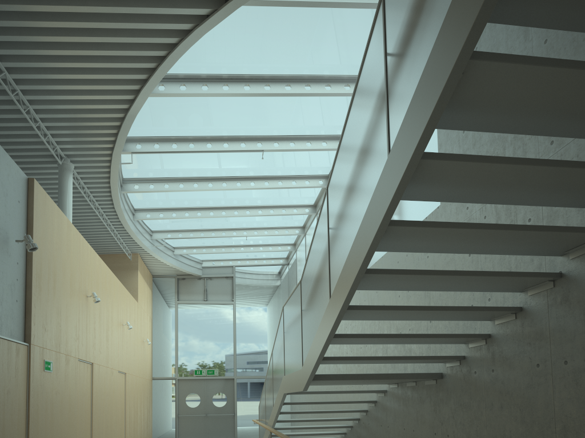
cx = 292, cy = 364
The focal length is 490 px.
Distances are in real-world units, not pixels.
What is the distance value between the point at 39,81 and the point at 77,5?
4.97 ft

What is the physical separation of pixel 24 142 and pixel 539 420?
7.92 m

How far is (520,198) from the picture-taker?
2.86 m

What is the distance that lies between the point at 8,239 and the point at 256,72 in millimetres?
4085

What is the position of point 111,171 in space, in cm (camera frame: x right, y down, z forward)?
(-312, -332, 835)

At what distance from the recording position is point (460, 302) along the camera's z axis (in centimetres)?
499

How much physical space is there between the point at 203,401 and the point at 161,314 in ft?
10.8

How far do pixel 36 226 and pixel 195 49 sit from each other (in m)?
3.06

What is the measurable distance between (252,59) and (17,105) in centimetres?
306

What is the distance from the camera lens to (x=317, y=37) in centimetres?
626

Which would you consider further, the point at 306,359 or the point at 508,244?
the point at 306,359

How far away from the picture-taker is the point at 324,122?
8381 mm

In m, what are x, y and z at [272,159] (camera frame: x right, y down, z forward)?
(-0.39, -4.06, 9.63)

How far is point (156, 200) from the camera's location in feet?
36.8

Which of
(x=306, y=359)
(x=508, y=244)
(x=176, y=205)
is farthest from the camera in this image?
(x=176, y=205)

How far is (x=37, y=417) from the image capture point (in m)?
6.04

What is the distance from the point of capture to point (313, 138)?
8.87 m

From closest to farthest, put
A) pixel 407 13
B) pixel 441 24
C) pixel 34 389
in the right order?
pixel 441 24, pixel 407 13, pixel 34 389

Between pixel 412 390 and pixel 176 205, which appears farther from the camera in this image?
pixel 176 205

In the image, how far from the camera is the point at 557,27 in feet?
6.40

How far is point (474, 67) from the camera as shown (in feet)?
6.38

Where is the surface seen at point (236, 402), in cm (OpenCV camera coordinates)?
(-192, 135, 1676)

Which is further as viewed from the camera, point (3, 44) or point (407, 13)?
point (3, 44)
